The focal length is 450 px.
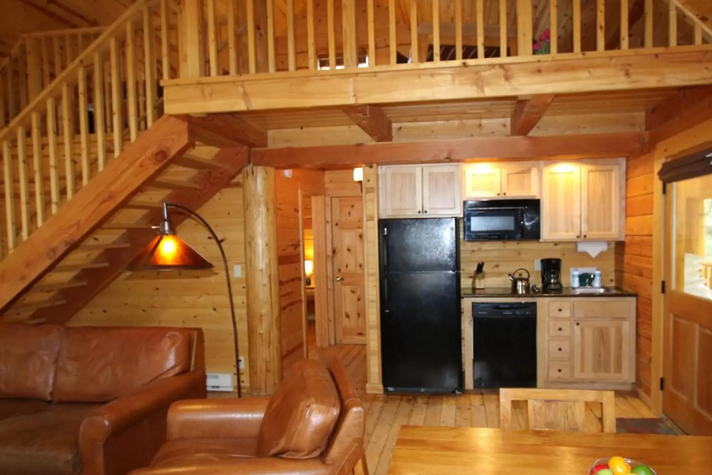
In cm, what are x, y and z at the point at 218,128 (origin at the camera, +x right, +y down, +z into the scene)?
(-97, -78, 345)

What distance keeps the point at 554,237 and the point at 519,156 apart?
0.83 m

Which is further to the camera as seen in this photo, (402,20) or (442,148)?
(402,20)

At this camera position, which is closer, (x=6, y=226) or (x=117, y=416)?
(x=117, y=416)

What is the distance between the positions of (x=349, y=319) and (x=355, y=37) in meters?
4.18

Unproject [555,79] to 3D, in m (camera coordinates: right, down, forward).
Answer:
(1.16, -0.91, 2.52)

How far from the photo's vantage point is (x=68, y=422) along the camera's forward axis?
262cm

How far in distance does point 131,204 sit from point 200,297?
1.33 m

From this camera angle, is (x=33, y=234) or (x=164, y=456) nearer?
(x=164, y=456)

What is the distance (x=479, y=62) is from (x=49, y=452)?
303 cm

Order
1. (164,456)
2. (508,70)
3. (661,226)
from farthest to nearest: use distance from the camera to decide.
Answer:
(661,226)
(508,70)
(164,456)

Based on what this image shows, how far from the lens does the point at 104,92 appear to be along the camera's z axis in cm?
405

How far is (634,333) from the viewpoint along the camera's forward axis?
3.65 meters

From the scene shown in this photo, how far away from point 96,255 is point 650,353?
4.72 meters

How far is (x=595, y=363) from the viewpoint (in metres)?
3.72

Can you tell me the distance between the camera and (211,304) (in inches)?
182

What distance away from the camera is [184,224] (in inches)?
183

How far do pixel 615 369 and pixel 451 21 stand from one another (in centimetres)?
367

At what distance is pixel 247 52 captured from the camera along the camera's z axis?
3443 mm

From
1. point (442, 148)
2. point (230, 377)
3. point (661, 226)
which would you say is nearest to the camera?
point (661, 226)

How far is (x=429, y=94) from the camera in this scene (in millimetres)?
2678

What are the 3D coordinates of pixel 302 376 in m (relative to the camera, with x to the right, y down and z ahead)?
(-0.24, 0.65, 2.13)

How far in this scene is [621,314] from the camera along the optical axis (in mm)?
3673
